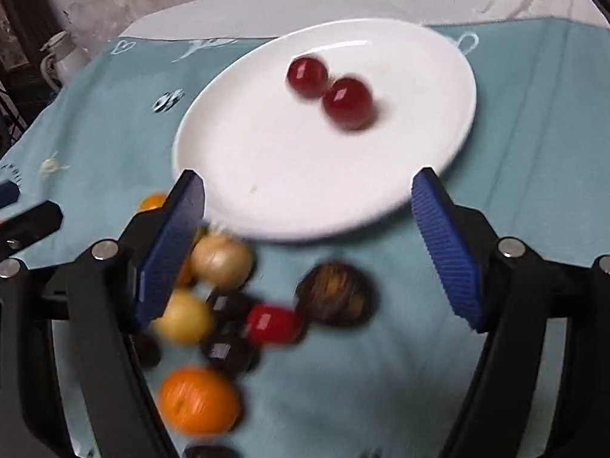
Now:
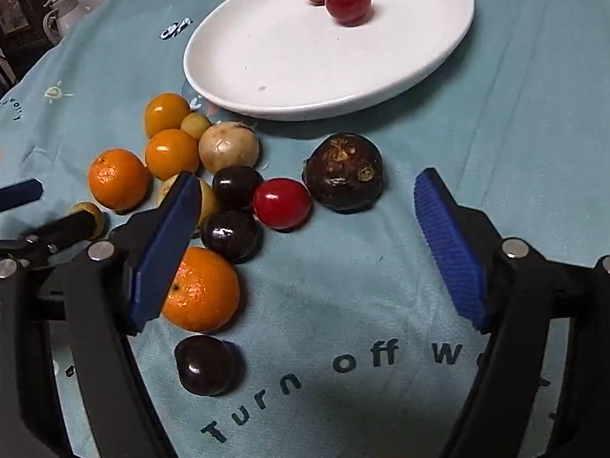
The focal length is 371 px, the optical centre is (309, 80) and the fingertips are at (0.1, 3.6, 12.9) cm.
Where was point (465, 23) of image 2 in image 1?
[466, 123]
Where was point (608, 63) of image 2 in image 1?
out of view
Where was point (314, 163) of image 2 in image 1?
[305, 291]
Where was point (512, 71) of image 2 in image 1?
[514, 179]
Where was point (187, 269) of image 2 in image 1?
[189, 386]
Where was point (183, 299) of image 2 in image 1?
[187, 412]
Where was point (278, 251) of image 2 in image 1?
[274, 366]
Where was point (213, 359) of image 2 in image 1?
out of view
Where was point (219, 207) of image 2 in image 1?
[215, 323]
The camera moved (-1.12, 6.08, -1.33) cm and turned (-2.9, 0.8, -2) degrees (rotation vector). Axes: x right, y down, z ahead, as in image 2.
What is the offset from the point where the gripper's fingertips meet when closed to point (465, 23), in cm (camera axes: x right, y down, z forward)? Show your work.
Match in image 1: (466, 123)
Lens distortion: too large to triangulate
Depth by eye: about 24.3 cm
Right of the camera: about 10.9 cm
Down from the camera: about -4.0 cm
Offset = (right, down, depth) - fingertips = (10.9, -4.0, 24.3) - (0.1, 3.6, 12.9) = (10.8, -7.6, 11.4) cm
Between the fingers? no
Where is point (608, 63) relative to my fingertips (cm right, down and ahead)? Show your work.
Match in image 1: out of view, so can't triangulate
Depth by eye: about 18.7 cm
Right of the camera: about 19.9 cm
Down from the camera: about -1.1 cm
Offset = (right, down, depth) - fingertips = (19.9, -1.1, 18.7) - (0.1, 3.6, 12.9) = (19.8, -4.7, 5.8) cm
Between the fingers? no
